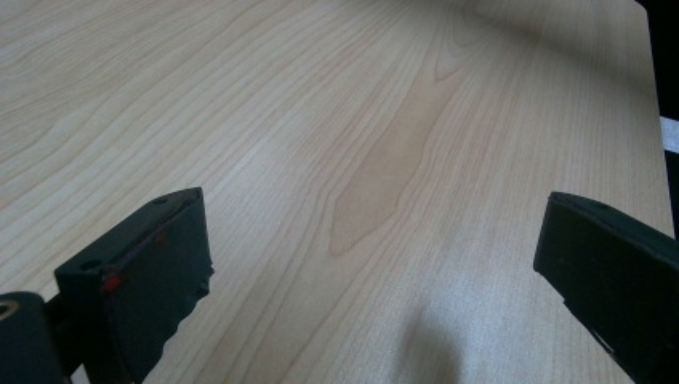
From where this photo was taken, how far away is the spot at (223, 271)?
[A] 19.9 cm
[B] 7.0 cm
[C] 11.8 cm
[C]

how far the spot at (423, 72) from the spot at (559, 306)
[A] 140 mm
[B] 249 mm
[A]

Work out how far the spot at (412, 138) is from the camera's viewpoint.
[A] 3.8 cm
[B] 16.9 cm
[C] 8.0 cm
[B]

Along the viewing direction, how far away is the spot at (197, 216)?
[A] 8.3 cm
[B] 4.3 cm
[A]

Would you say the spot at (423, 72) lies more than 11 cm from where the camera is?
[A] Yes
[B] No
[A]

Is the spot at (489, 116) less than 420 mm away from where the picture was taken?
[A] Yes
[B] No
[A]

